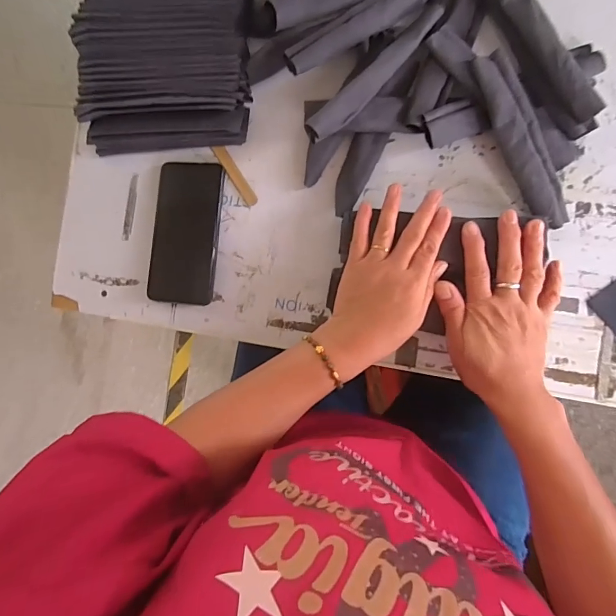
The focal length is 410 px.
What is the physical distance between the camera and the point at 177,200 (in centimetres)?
45.9

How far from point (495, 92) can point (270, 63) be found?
23.4 centimetres

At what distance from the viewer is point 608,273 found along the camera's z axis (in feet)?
1.466

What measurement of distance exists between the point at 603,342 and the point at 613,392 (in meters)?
0.051

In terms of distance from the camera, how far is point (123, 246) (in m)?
0.487

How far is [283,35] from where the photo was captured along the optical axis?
423 mm

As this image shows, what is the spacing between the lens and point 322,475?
12.16 inches

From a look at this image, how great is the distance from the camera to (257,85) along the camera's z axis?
0.452m

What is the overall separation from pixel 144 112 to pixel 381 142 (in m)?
0.268

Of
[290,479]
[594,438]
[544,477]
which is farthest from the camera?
[594,438]

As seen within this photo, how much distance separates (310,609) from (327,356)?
0.690 ft

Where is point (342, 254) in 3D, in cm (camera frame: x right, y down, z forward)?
(3.4, -5.8, 43.5)

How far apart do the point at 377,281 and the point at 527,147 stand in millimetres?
205

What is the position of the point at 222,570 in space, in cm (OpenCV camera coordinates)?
(-4.5, 13.0, 21.5)

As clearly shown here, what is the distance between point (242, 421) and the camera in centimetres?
37.4

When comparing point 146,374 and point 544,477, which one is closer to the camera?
point 544,477

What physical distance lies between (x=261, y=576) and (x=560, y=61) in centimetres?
48.7

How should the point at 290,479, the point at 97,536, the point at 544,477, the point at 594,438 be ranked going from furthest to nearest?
the point at 594,438
the point at 544,477
the point at 290,479
the point at 97,536

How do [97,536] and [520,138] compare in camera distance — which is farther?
[520,138]

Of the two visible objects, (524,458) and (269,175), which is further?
(269,175)

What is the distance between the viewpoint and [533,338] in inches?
16.08

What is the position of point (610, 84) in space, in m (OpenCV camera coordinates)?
(0.307, -0.231, 0.437)

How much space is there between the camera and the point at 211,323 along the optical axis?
47.8cm
